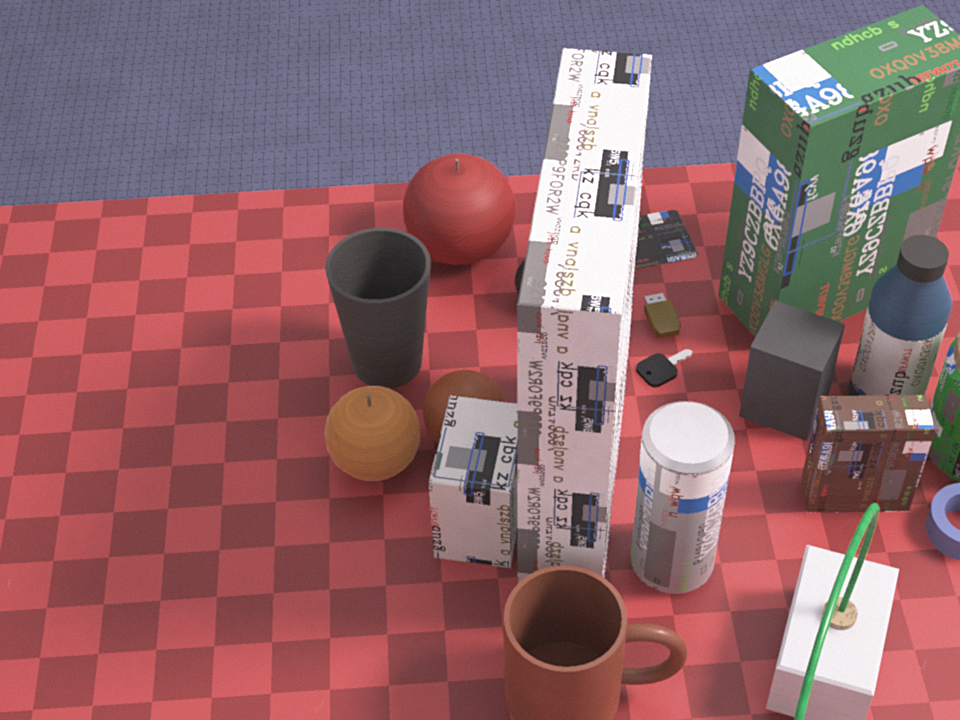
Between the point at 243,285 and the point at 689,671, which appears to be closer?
the point at 689,671

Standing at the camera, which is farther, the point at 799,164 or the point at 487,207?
the point at 487,207

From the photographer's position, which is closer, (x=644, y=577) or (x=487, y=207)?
(x=644, y=577)

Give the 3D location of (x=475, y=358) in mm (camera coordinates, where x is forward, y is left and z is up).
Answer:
(1109, 3, 1)

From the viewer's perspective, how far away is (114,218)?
1.212 meters

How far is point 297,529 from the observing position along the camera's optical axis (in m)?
1.014

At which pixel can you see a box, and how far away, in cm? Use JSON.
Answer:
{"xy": [579, 310], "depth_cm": 74.3}

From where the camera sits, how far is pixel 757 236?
1058 millimetres

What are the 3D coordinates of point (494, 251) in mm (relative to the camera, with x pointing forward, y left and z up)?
(1149, -11, 81)

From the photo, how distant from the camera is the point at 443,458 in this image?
947mm

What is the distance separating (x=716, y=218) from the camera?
1199 millimetres

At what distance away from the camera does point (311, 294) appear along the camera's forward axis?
1.154 metres

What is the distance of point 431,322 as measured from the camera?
113.3 cm

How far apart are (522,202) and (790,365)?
0.969 feet

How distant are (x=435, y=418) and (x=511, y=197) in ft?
0.675

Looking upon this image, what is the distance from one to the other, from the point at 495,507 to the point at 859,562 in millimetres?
218

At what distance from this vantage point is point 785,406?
3.411 ft

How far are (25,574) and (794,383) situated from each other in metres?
0.515
